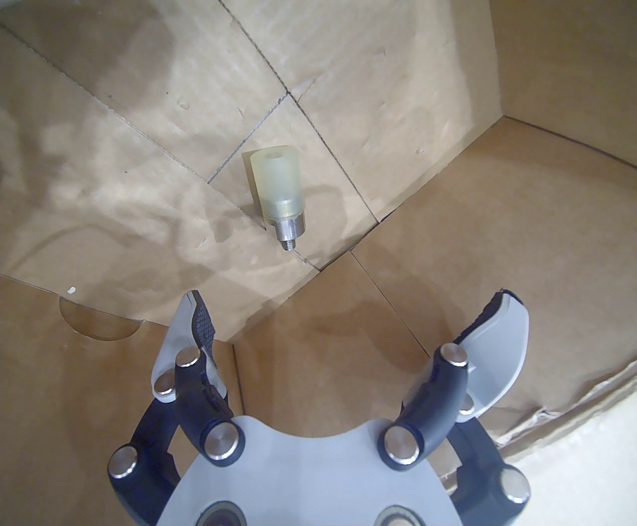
> Quick check: how far is the surface at [567, 239] from the surface at [343, 358] (cm)? A rough figure will do. Return JSON.
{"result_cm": 14}
> Give me the range from the camera to the surface at [381, 396]. I need it in cm. A rough figure will do. Return JSON.
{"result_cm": 13}
> Depth reading at the surface at [343, 358] (cm)? A rough figure will do. Return JSON.
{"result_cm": 16}
